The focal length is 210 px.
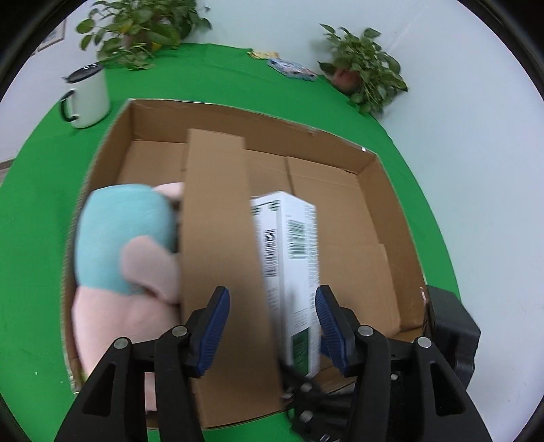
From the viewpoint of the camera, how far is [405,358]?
0.061 m

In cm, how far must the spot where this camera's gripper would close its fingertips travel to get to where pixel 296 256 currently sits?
5.2

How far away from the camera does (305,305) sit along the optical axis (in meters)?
0.179

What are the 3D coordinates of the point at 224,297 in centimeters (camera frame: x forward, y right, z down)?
(10.7, -2.6, 3.3)

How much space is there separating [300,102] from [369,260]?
491mm

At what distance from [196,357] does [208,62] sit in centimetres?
77.7

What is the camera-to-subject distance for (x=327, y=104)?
1.993 ft

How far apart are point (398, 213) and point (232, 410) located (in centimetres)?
36.8

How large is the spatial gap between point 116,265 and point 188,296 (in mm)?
54

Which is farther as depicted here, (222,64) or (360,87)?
(360,87)

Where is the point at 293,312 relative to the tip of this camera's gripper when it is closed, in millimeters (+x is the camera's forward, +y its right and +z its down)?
(33, 17, 28)

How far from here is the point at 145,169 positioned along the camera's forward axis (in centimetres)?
24.4

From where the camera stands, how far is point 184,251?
0.447ft

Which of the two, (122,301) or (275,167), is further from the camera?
(275,167)

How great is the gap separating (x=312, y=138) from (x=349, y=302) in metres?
0.269

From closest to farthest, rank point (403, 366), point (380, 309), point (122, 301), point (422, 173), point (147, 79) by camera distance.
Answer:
point (403, 366) → point (122, 301) → point (380, 309) → point (147, 79) → point (422, 173)

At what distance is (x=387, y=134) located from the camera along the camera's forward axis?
0.753 metres

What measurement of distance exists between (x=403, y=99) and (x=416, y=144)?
0.777 feet

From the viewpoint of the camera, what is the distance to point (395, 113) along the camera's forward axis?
2.270 ft

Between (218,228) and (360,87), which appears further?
(360,87)

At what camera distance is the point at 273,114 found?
1.426 ft

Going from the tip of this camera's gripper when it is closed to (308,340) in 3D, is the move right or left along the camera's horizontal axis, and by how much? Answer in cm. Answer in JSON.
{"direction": "right", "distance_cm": 3.4}

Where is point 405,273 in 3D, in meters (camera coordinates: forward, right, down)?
(0.302, 0.227, 0.064)

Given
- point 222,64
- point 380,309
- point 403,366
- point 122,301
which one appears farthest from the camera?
point 222,64

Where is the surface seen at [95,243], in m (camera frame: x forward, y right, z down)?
(0.105, -0.123, 0.005)

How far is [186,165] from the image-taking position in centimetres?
16.7

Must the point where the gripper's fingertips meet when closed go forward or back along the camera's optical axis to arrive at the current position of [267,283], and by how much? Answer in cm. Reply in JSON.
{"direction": "forward", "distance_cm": 3.5}
